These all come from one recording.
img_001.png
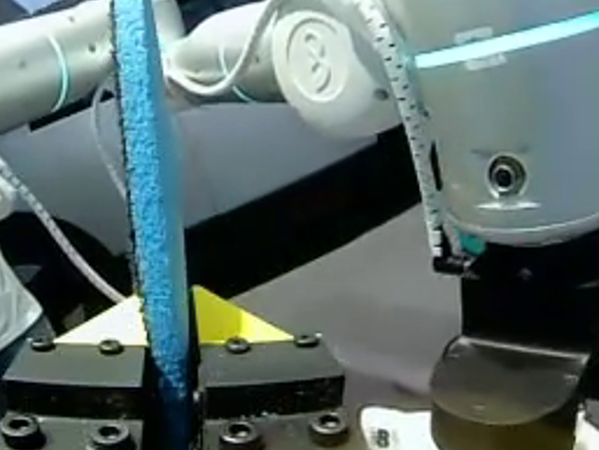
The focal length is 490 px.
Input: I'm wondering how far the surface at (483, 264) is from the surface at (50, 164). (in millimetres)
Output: The actual distance between the surface at (50, 164) and the surface at (483, 264) is close to 2574 millimetres.
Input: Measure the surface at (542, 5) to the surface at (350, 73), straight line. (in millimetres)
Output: Measured in 3D, the distance from the surface at (542, 5) to the surface at (350, 73) is 90 millimetres.
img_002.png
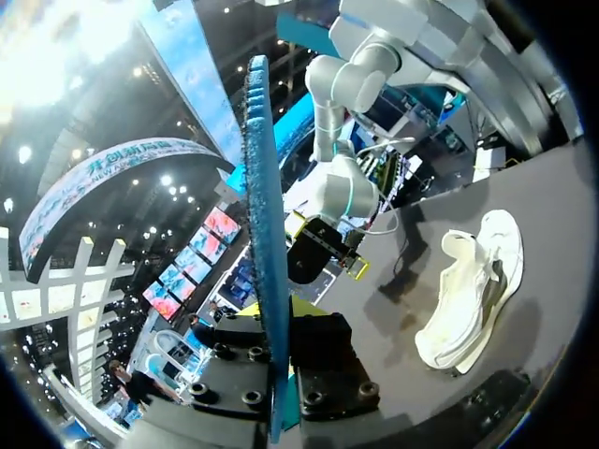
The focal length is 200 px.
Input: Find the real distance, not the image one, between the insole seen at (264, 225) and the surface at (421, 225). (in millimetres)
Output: The direct distance between the insole seen at (264, 225) and the surface at (421, 225) works out to 667 millimetres.
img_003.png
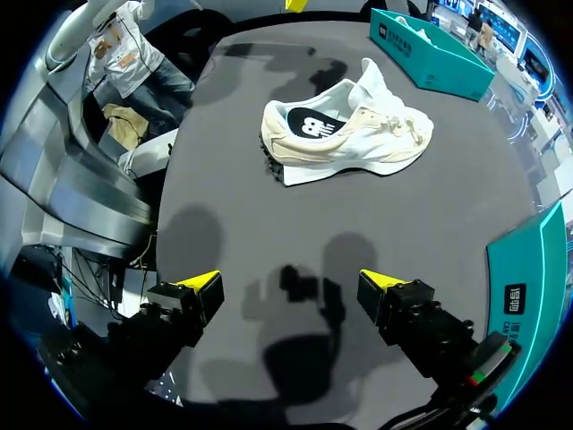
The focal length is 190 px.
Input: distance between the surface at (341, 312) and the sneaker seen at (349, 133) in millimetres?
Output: distance from the surface at (341, 312) to the sneaker seen at (349, 133) is roughly 226 millimetres
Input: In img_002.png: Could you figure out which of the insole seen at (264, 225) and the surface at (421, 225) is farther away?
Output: Comparing the insole seen at (264, 225) with the surface at (421, 225), the object at greater depth is the surface at (421, 225).
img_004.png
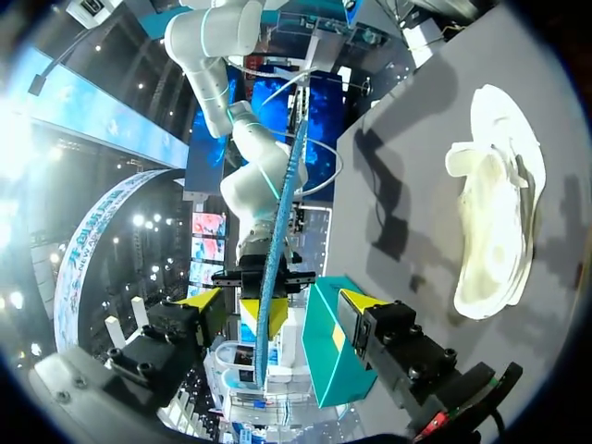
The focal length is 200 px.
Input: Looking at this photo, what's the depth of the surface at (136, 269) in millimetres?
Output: Along the camera's viewing axis, the surface at (136, 269) is 4006 millimetres out.
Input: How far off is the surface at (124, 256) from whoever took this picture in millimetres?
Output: The z-distance from the camera to the surface at (124, 256) is 3581 millimetres.
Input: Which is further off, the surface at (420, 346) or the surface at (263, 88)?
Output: Between the surface at (420, 346) and the surface at (263, 88), the more distant from the lens is the surface at (263, 88).
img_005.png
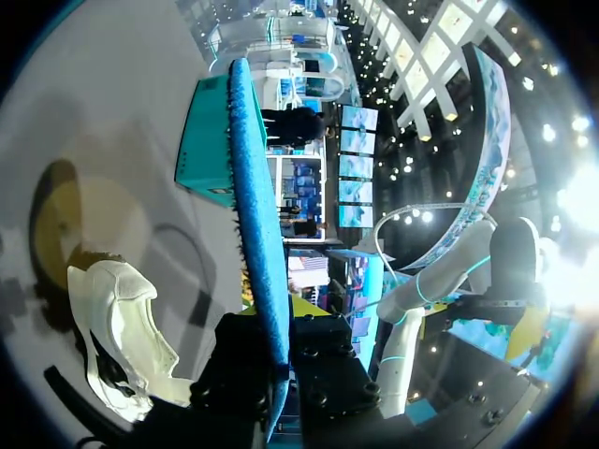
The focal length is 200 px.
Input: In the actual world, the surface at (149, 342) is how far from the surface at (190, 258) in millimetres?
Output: Going straight from the surface at (149, 342) to the surface at (190, 258) covers 304 millimetres.
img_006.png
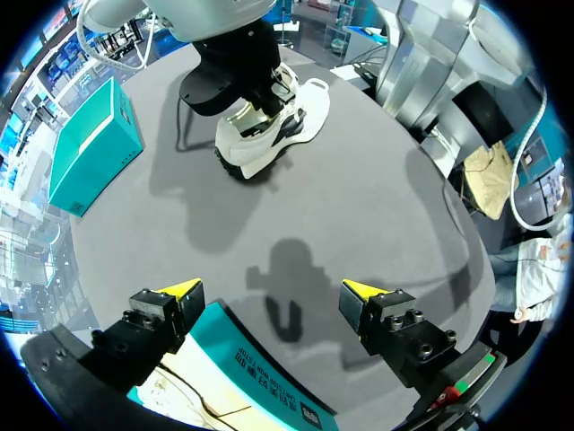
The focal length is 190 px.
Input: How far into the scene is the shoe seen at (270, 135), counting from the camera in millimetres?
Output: The picture puts the shoe seen at (270, 135) at a depth of 294 millimetres.
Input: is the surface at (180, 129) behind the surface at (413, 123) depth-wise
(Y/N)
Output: N
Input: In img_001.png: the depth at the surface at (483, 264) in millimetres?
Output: From where the picture was taken, the surface at (483, 264) is about 219 millimetres away.
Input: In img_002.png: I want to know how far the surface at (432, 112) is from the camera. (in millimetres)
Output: Seen from the camera, the surface at (432, 112) lies at a depth of 1582 millimetres.
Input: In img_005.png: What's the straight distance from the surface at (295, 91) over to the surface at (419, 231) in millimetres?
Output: The estimated distance from the surface at (419, 231) to the surface at (295, 91) is 5520 millimetres.
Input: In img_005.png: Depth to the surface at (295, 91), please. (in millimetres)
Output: From the lens, the surface at (295, 91) is about 5078 millimetres away.
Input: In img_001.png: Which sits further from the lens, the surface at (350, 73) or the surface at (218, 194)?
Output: Of the surface at (218, 194) and the surface at (350, 73), the more remote from the camera is the surface at (218, 194).
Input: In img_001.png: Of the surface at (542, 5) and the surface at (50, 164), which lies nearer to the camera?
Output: For the surface at (542, 5) versus the surface at (50, 164), closer to the camera is the surface at (542, 5).
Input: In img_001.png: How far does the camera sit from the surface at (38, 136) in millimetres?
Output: The surface at (38, 136) has a depth from the camera of 2311 millimetres.
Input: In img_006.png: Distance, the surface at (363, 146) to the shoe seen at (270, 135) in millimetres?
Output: Going straight from the surface at (363, 146) to the shoe seen at (270, 135) covers 226 millimetres.
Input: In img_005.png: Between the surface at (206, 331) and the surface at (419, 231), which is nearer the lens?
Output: For the surface at (419, 231) versus the surface at (206, 331), closer to the camera is the surface at (206, 331).
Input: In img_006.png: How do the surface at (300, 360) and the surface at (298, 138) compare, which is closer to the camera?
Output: Looking at the surface at (300, 360) and the surface at (298, 138), what sits nearer the lens is the surface at (300, 360).
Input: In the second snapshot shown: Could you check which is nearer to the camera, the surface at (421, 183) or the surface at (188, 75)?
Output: Between the surface at (421, 183) and the surface at (188, 75), the one that comes first in depth is the surface at (421, 183).
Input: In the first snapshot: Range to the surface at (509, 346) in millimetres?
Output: Measured from the camera, the surface at (509, 346) is 205 millimetres away.
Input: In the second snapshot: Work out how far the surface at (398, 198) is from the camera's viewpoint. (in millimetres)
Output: The surface at (398, 198) sits 2706 millimetres from the camera.
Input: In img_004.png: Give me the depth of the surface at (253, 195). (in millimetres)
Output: The distance between the lens and the surface at (253, 195) is 366 millimetres.
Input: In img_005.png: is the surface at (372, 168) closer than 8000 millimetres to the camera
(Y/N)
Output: Y
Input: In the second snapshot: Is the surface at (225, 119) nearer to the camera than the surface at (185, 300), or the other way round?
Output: Checking the surface at (185, 300) against the surface at (225, 119), the one with less depth is the surface at (225, 119).
